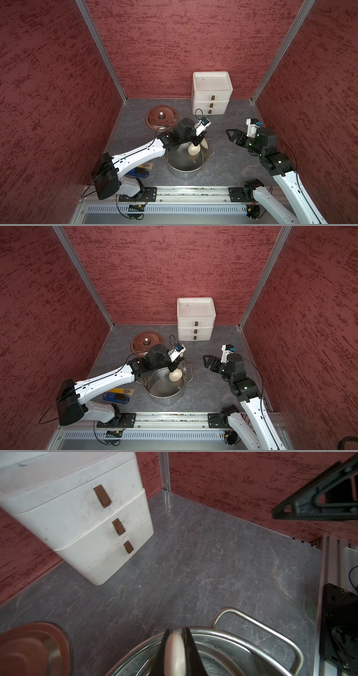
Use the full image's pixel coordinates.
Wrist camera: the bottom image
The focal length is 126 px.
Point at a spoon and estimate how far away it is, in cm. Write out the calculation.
Pixel: (174, 649)
Endpoints: (164, 654), (185, 654)
Size in the image = 185 - 164 = 21 px
True size ≈ 1.1 cm
Depth = focal length · true size / size in the image = 126 · 1.1 / 21 = 6.6 cm
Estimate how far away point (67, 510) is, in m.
0.23
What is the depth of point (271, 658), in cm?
13.6
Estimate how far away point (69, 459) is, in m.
0.27
